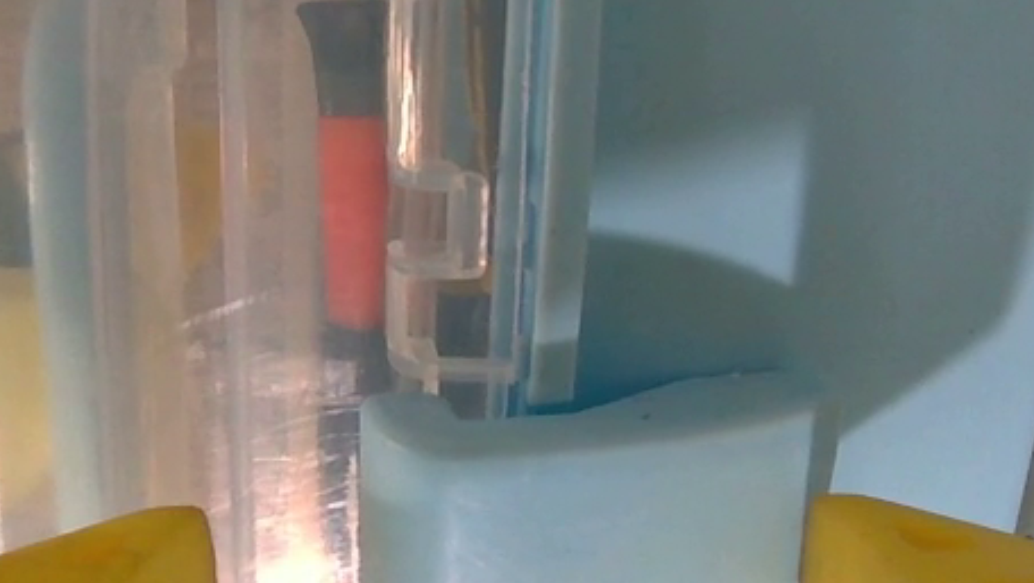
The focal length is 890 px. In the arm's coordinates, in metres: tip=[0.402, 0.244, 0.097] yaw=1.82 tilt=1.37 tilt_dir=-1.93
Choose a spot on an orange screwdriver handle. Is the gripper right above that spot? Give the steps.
Orange screwdriver handle: pixel (345, 209)
Going straight down, the gripper lands at: (993, 504)
Gap right in the picture ≈ 0.003 m
Gap up in the picture ≈ 0.034 m
Picture right, in the arm's axes = (cos(yaw), sin(yaw)) = (cos(1.82), sin(1.82)) = (-0.247, 0.969)
Picture up, in the arm's axes = (-sin(yaw), cos(yaw)) = (-0.969, -0.247)
Move = gap right × picture right + gap up × picture up = 0.003 × (-0.247, 0.969) + 0.034 × (-0.969, -0.247) = (-0.034, -0.005) m
Goal = tip + move = (0.402, 0.244) + (-0.034, -0.005) = (0.368, 0.239) m
Length of the move = √((-0.034)² + (-0.005)²) = 0.034 m
Lined up (within 0.02 m)? 0.034 ≥ 0.02, so no
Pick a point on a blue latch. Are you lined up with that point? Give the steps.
Blue latch: pixel (597, 570)
Going straight down, the gripper lands at: (993, 504)
Gap right in the picture ≈ 0.012 m, ignoring height (the point only appears left of the landing spot because of the viewpoint)
Gap up in the picture ≈ -0.001 m
Picture right, in the arm's axes = (cos(yaw), sin(yaw)) = (cos(1.82), sin(1.82)) = (-0.247, 0.969)
Picture up, in the arm's axes = (-sin(yaw), cos(yaw)) = (-0.969, -0.247)
Move = gap right × picture right + gap up × picture up = 0.012 × (-0.247, 0.969) + (-0.001) × (-0.969, -0.247) = (-0.002, 0.012) m
Goal = tip + move = (0.402, 0.244) + (-0.002, 0.012) = (0.400, 0.256) m
Length of the move = √((-0.002)² + 0.012²) = 0.012 m
Lined up (within 0.02 m)? 0.012 < 0.02, so yes
